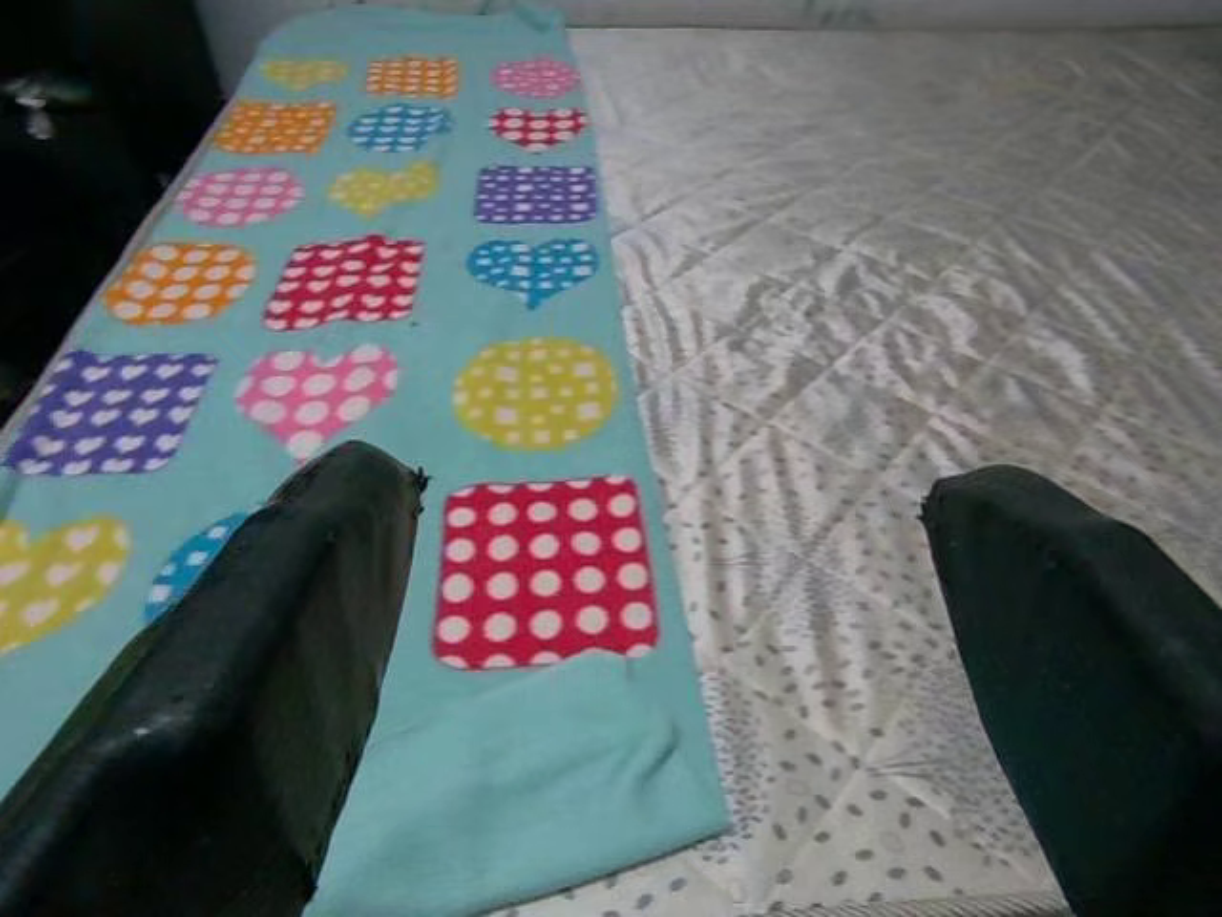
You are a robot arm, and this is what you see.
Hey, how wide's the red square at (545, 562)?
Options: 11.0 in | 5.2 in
5.2 in
